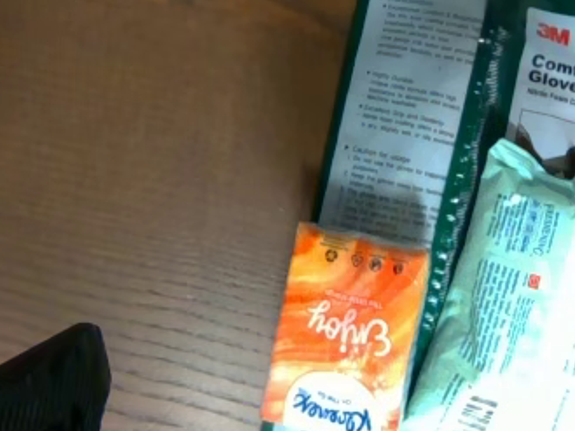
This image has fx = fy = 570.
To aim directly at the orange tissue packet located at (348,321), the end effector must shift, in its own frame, down.
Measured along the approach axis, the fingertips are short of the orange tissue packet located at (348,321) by 3.3 inches.
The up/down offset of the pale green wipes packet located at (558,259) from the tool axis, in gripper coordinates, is 2.1 inches down.
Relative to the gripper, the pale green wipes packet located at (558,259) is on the right.
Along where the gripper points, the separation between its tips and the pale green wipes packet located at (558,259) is 4.0 inches.
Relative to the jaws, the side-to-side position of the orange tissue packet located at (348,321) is 0.1 inches left.
